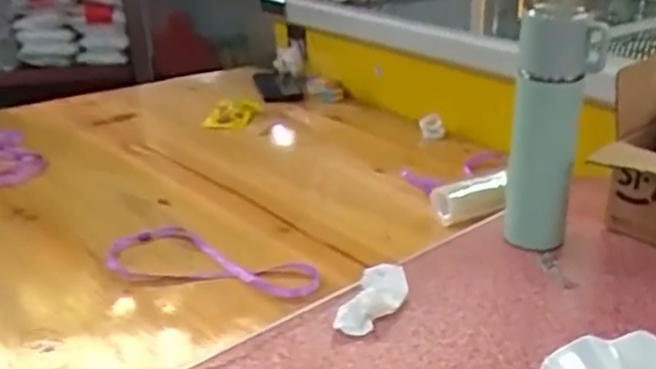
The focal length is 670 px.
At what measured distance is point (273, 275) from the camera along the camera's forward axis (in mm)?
728

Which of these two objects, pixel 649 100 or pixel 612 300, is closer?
pixel 612 300

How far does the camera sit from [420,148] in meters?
1.06

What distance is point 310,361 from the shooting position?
548mm

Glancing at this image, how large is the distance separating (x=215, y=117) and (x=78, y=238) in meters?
0.37

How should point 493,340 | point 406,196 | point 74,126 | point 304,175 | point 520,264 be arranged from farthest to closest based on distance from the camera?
point 74,126 → point 304,175 → point 406,196 → point 520,264 → point 493,340

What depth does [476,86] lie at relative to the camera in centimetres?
110.7

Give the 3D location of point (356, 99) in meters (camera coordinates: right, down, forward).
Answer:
(0.054, -0.149, 1.222)

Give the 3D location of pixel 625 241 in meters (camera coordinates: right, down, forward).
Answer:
(0.318, 0.060, 0.682)

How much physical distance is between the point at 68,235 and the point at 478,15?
4.249ft

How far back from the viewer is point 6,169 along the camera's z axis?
3.297 feet

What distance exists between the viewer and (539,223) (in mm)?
667

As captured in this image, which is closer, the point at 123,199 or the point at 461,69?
the point at 123,199

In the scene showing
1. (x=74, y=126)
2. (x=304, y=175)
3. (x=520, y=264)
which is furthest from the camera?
(x=74, y=126)

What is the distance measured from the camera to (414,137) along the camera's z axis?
1069mm

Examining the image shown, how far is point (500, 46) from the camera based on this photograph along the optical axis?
105.0 centimetres

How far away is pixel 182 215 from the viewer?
88.9cm

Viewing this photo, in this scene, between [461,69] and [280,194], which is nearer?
[280,194]

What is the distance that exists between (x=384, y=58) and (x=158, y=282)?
21.97 inches

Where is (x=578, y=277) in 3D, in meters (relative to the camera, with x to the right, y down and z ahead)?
(0.246, 0.091, 0.632)

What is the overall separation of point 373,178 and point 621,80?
1.285 feet

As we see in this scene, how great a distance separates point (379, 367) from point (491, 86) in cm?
68.9

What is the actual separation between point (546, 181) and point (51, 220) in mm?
597
